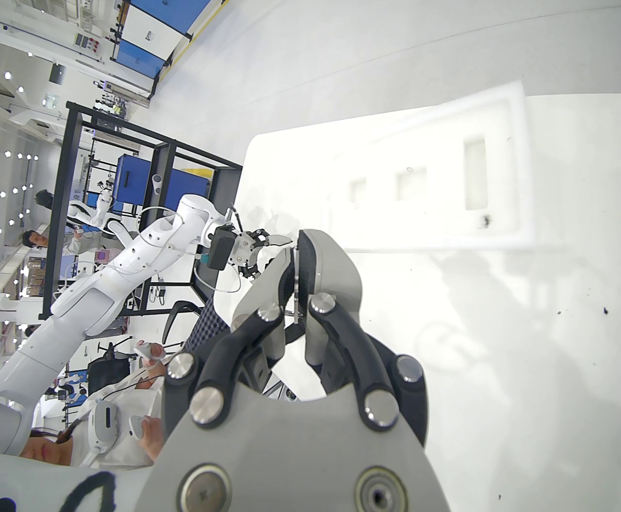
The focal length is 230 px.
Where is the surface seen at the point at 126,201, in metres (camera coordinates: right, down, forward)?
(-1.346, -0.333, 1.734)

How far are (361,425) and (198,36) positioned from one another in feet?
15.62

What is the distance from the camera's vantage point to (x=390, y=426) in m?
0.05

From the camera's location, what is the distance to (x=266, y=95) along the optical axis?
5.788 ft

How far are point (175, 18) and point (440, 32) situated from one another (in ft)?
13.98

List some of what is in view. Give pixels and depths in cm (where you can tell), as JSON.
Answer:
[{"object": "foam tray", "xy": [436, 184], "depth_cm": 32.4}, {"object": "key", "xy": [295, 291]}]

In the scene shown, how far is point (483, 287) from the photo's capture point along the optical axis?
0.973ft

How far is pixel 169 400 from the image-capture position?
63mm

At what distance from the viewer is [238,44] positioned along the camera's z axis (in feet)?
7.29

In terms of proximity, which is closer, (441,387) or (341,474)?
(341,474)

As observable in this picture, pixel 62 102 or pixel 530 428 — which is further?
pixel 62 102

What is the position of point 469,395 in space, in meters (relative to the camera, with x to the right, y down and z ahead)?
(0.226, 0.202, 0.292)

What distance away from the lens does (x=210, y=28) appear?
293.0 cm

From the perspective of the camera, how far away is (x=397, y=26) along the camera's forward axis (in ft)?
3.47

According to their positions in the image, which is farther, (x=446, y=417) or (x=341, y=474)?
(x=446, y=417)

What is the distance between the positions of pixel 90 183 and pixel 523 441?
16.143 ft

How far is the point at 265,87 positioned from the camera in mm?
1788

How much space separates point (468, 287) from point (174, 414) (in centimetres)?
36.4
